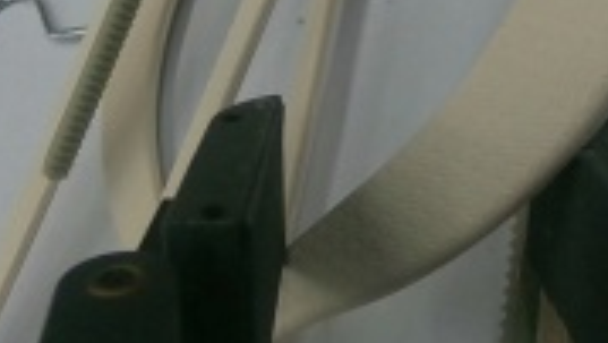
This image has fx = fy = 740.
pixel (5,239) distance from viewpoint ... 19.3 cm.
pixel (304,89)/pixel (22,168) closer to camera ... Pixel (304,89).
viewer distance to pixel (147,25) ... 19.1 cm.
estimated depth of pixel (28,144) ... 21.7 cm.
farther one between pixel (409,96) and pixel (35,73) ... Pixel (35,73).
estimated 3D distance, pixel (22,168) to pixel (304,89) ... 9.8 cm.
